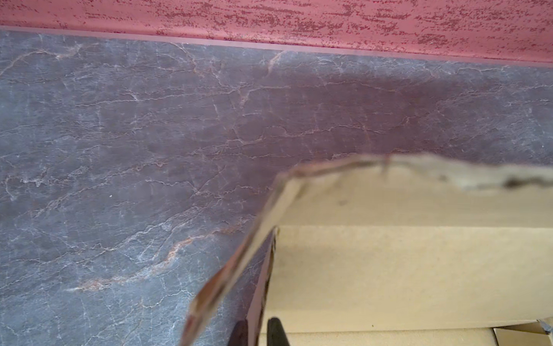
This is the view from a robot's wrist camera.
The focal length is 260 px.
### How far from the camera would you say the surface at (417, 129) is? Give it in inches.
Relative to the camera, the surface at (417, 129) sits at a depth of 15.0 in.

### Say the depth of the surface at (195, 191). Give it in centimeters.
The surface at (195, 191) sits 29.0 cm from the camera.

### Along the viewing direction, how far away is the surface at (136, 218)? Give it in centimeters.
In this image, the depth of the surface at (136, 218) is roughly 26.7 cm.

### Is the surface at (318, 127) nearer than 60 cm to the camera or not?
Yes

